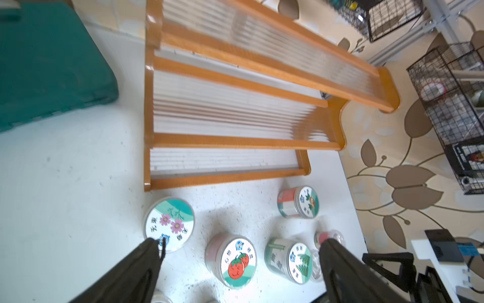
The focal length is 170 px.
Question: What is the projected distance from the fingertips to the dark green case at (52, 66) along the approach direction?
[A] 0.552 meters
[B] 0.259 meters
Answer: [B] 0.259 meters

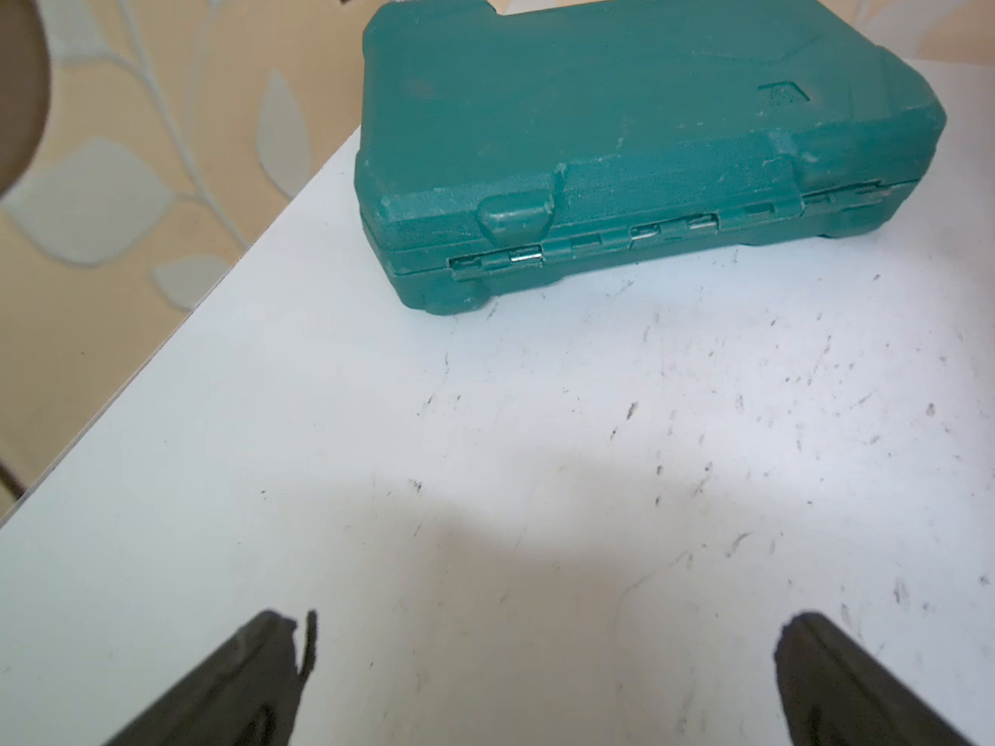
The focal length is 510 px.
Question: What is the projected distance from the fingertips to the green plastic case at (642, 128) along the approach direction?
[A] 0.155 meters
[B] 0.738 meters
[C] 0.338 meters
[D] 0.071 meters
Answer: [A] 0.155 meters

